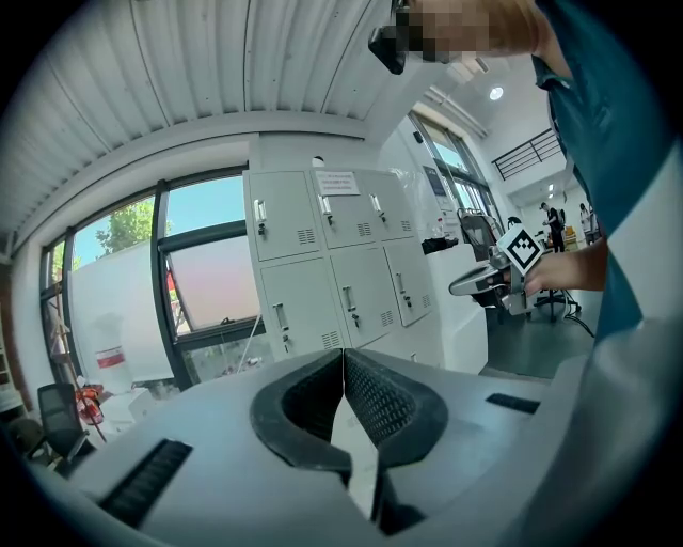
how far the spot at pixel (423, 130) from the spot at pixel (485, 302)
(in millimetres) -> 4477 mm
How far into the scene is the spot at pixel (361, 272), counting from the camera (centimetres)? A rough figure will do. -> 77 cm
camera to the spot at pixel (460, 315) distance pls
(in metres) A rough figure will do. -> 0.92 m
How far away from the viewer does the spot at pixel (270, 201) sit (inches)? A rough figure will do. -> 26 in
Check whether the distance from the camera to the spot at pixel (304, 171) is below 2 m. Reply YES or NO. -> YES
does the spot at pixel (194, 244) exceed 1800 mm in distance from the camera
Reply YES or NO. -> NO
